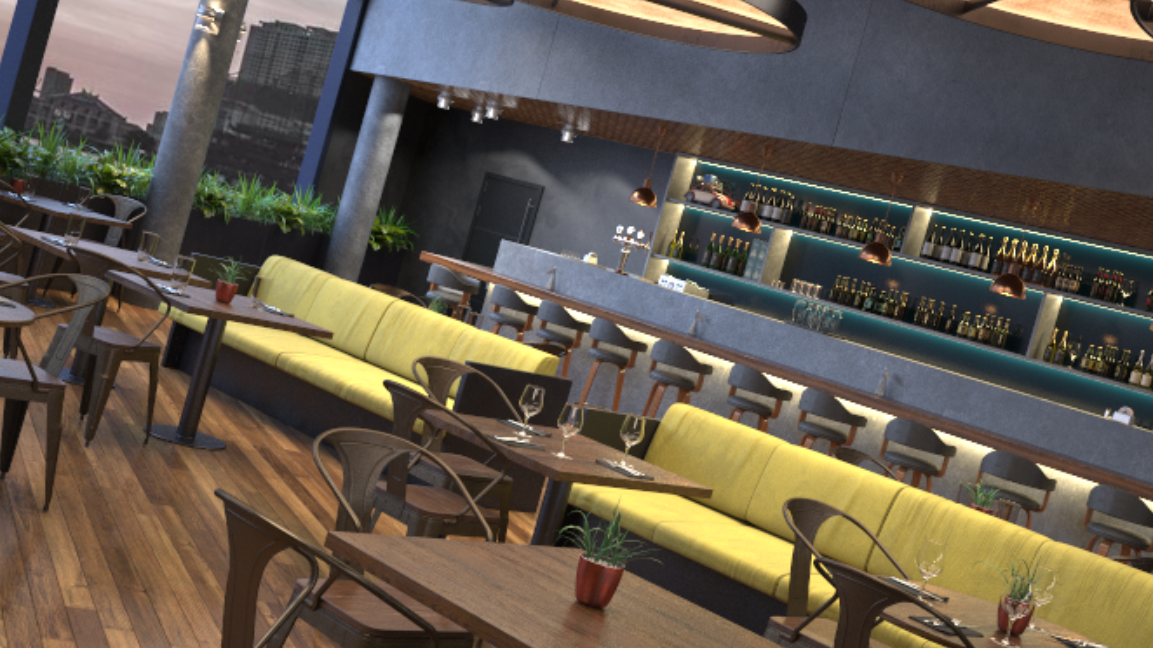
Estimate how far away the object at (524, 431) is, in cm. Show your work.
Edges: (498, 428), (555, 433)
Physical span ≈ 24.2 cm
Apparent span = sqrt((555 - 498)^2 + (433 - 428)^2) = 57 px
Focal length ≈ 1540 px
Distance from the camera = focal length * physical span / apparent span = 1540 * 24.2 / 57 = 653.8 cm
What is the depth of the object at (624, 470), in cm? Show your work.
Edges: (600, 458), (647, 479)
Physical span ≈ 20.5 cm
Apparent span = sqrt((647 - 600)^2 + (479 - 458)^2) = 51 px
Distance from the camera = focal length * physical span / apparent span = 1540 * 20.5 / 51 = 619.0 cm
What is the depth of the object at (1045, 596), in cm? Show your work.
Edges: (1051, 570), (1029, 628)
Physical span ≈ 20.6 cm
Apparent span = sqrt((1051 - 1029)^2 + (628 - 570)^2) = 62 px
Distance from the camera = focal length * physical span / apparent span = 1540 * 20.6 / 62 = 511.7 cm
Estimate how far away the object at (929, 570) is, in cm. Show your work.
Edges: (929, 538), (933, 602)
Physical span ≈ 21.1 cm
Apparent span = sqrt((933 - 929)^2 + (602 - 538)^2) = 64 px
Distance from the camera = focal length * physical span / apparent span = 1540 * 21.1 / 64 = 507.7 cm
